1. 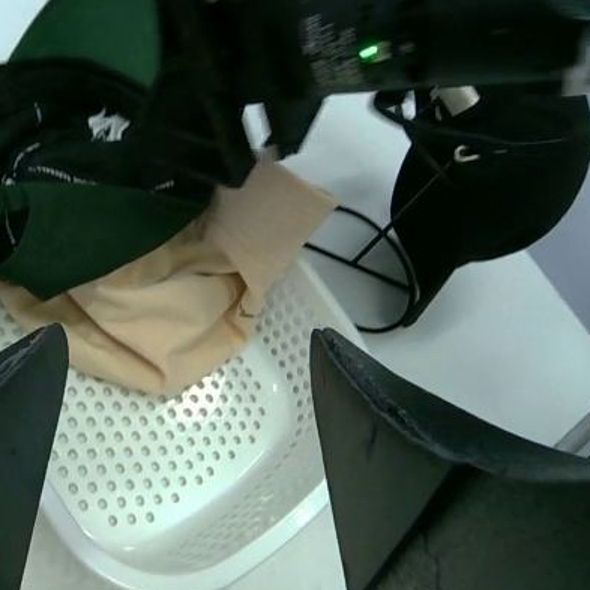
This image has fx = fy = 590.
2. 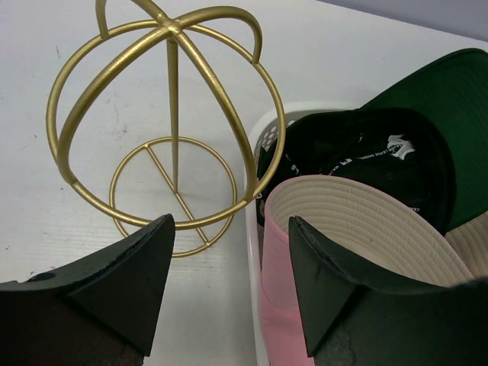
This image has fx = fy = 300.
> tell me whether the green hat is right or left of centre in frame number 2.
right
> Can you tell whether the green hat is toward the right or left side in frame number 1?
left
